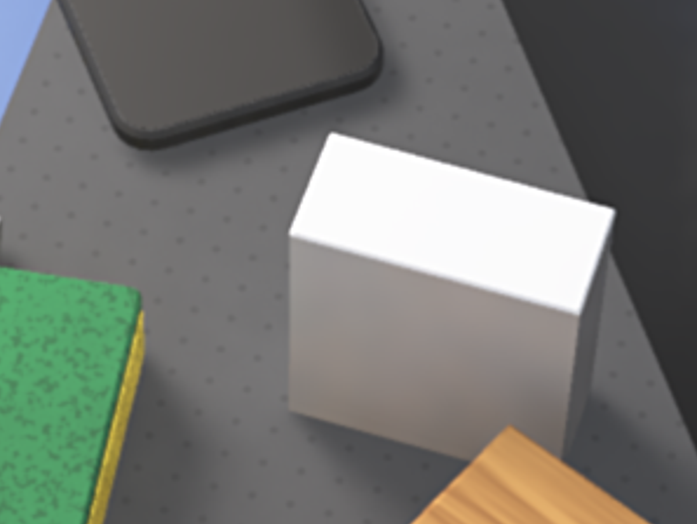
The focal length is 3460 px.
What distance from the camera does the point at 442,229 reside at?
0.787 meters

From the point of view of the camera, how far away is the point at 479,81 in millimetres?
908

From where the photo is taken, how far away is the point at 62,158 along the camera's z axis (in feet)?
2.923

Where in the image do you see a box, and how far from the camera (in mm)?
[442, 301], 789 mm

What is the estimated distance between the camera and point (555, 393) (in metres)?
0.804
